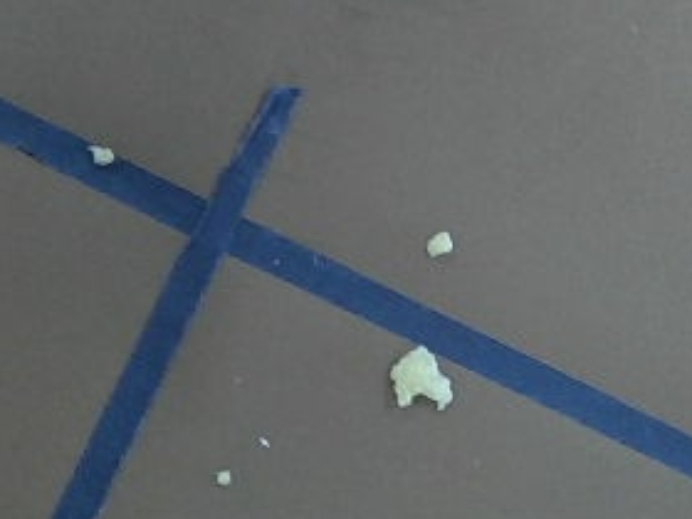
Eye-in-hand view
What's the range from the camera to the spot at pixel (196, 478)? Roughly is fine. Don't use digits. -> twenty-seven centimetres
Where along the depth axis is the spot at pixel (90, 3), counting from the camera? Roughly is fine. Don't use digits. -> twenty-nine centimetres
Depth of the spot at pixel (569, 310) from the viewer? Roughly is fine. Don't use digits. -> thirty centimetres
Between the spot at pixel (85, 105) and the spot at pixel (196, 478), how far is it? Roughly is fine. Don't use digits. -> nine centimetres
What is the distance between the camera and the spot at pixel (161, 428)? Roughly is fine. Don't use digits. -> twenty-seven centimetres
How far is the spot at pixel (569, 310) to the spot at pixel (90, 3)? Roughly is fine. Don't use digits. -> fourteen centimetres
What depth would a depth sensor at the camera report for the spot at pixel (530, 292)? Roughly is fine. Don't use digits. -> thirty centimetres
